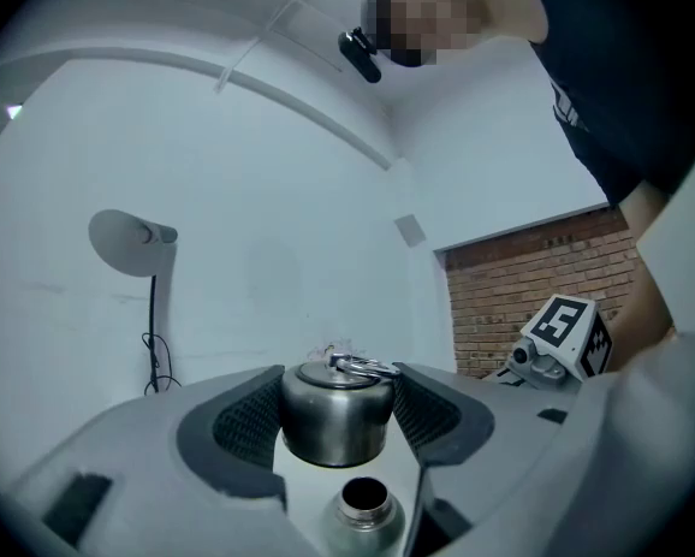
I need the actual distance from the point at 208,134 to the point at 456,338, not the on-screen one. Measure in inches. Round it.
70 in
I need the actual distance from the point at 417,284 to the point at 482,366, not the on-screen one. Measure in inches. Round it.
29 in
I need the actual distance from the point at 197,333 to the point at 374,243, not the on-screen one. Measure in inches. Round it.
36 in
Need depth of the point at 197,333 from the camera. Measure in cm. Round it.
40 cm
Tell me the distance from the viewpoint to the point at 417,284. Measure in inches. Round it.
47 in
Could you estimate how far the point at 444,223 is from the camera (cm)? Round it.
114 cm
